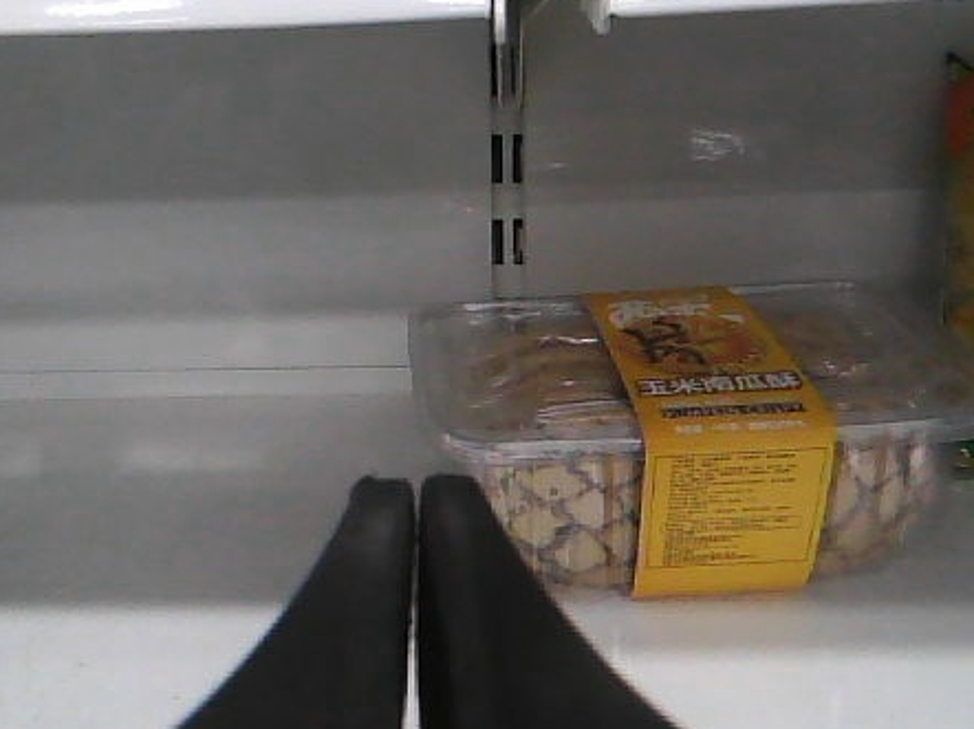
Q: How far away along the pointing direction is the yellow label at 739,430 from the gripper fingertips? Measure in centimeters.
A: The yellow label at 739,430 is 26.9 cm ahead.
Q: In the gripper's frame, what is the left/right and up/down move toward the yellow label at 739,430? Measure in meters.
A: Move the gripper 0.127 m to the right and 0.133 m down.
